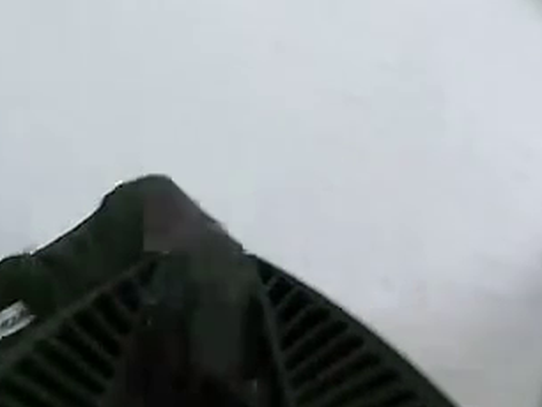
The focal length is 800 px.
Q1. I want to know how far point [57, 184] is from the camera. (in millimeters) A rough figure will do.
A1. 322 millimeters

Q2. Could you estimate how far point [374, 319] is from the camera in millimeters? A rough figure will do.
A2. 302 millimeters

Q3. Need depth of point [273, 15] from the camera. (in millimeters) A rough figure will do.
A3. 322 millimeters

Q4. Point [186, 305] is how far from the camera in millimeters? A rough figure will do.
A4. 118 millimeters

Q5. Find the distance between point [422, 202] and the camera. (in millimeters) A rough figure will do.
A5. 306 millimeters

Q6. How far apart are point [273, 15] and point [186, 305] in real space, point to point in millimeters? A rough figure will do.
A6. 224 millimeters

